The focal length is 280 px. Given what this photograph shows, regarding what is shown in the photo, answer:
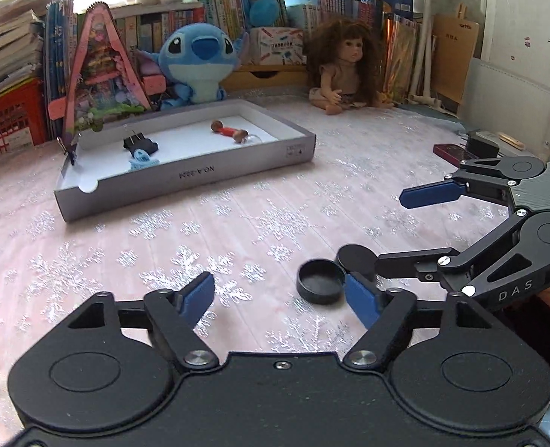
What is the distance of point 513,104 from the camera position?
1.666 ft

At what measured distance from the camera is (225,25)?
53.8cm

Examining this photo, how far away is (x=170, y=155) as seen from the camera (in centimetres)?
34.6

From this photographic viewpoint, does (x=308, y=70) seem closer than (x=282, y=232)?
No

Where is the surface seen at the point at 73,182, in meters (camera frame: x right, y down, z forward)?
(-0.237, -0.044, 0.265)

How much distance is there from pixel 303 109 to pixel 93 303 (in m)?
0.558

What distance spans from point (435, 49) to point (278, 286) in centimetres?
93.6

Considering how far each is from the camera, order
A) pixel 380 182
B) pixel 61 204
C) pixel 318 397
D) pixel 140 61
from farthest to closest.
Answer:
pixel 140 61 > pixel 380 182 > pixel 61 204 > pixel 318 397

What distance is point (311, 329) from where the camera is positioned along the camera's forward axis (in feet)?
0.523

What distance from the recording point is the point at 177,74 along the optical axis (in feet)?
1.394

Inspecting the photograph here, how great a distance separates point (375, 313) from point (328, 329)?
0.060m

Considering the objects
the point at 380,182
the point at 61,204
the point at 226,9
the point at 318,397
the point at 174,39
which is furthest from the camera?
the point at 226,9

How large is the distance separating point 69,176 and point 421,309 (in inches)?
13.81

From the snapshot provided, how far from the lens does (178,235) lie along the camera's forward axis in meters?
0.223

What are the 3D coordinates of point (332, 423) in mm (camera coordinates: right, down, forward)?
(10, 38, 42)

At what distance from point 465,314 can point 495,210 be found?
29.6cm

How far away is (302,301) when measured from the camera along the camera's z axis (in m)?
0.177

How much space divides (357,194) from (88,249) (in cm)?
26.8

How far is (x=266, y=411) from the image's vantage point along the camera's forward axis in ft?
0.150

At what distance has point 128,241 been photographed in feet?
0.696

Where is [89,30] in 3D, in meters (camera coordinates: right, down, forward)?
(-0.297, -0.296, 0.288)

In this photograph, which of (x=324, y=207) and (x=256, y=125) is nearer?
(x=324, y=207)

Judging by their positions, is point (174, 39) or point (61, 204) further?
point (174, 39)
